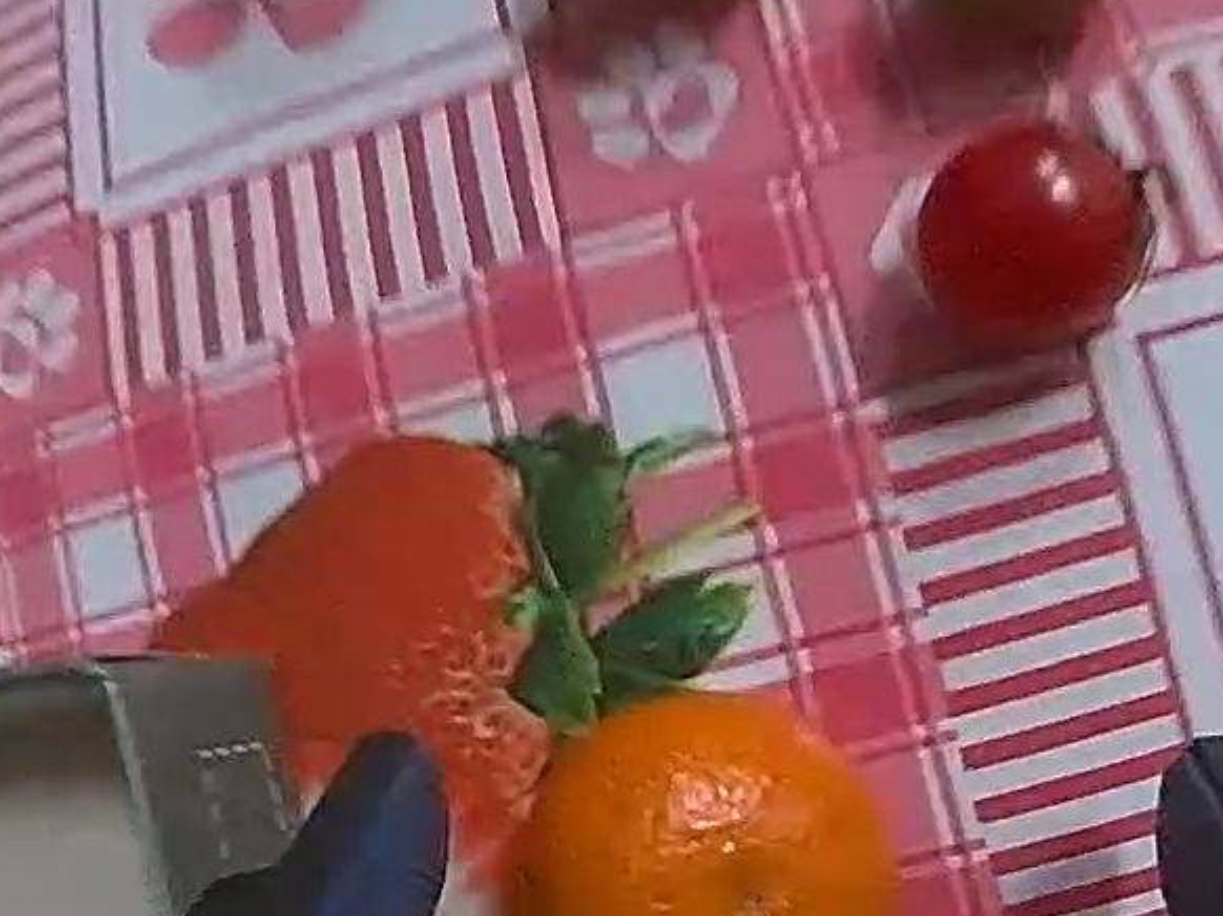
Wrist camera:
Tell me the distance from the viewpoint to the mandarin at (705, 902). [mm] 111 millimeters, roughly.
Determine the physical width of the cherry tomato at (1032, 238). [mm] 24 millimeters
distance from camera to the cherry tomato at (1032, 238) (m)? Maybe 0.127 meters.
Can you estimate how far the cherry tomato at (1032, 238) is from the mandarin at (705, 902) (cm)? 7.1 centimeters or so.
